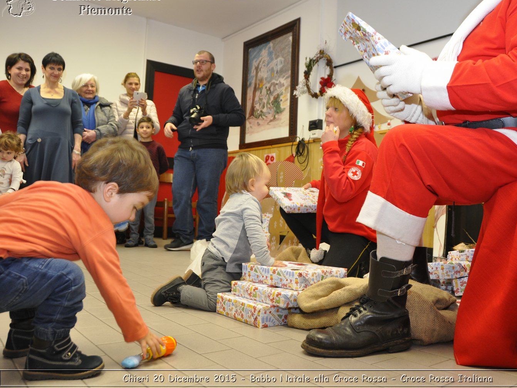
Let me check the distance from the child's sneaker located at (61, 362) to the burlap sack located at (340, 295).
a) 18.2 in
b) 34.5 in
b) 34.5 in
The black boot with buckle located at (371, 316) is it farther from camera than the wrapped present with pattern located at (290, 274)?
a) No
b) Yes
a) No
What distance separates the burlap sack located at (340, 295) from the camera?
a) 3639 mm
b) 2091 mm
b) 2091 mm
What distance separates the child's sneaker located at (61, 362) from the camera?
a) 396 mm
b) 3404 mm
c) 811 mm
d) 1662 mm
d) 1662 mm
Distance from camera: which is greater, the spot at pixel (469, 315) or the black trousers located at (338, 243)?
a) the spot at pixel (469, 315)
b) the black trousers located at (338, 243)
b) the black trousers located at (338, 243)
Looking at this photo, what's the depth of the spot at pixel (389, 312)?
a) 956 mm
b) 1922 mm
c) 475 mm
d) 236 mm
b) 1922 mm
